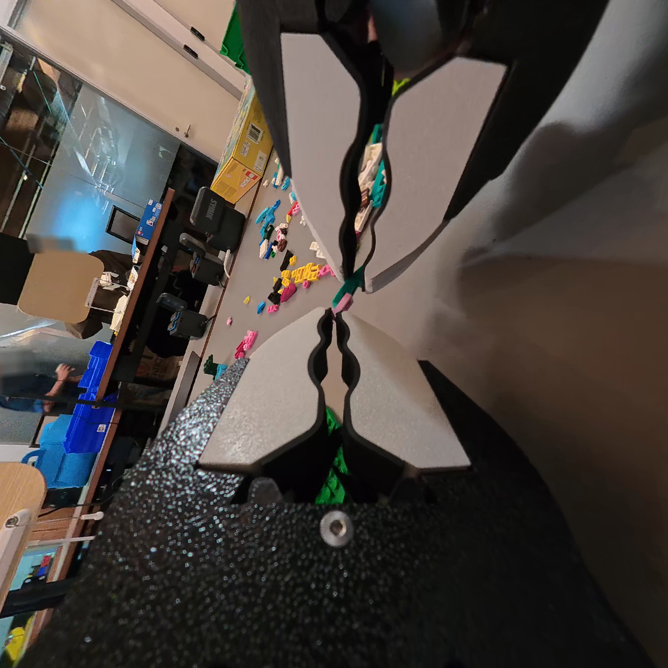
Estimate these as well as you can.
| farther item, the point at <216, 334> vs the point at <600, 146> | The point at <216, 334> |
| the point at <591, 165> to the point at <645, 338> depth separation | 2.5 cm |
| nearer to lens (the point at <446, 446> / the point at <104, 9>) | The point at <446, 446> |
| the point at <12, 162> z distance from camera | 268.5 cm |
